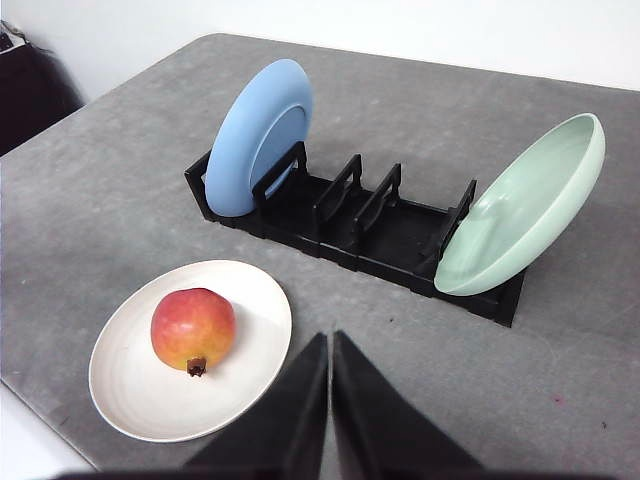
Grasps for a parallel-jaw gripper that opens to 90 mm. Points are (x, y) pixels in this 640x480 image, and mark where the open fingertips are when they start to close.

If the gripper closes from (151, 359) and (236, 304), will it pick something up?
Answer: Yes

